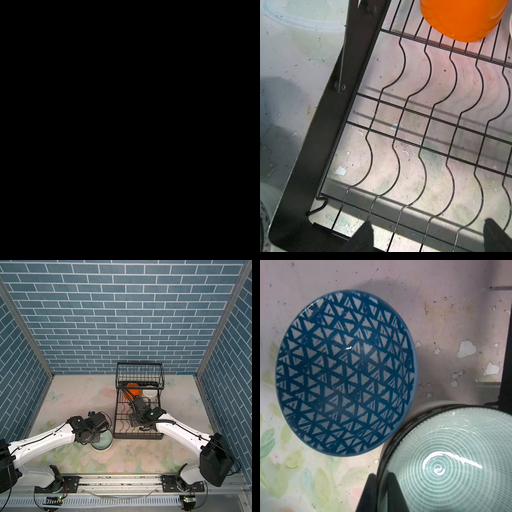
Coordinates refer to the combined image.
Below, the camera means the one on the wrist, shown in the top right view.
[INFO] pixel (x=410, y=216) depth: 21 cm.
[INFO] the orange bowl near (x=461, y=10) z distance from camera: 17 cm.
[INFO] closer: pixel (x=476, y=132) or pixel (x=427, y=66): Pixel (x=476, y=132).
[INFO] sensor-to-pixel (x=384, y=95) distance: 24 cm.
[INFO] depth reading for pixel (x=319, y=74): 29 cm.
[INFO] pixel (x=379, y=75) range from camera: 25 cm.
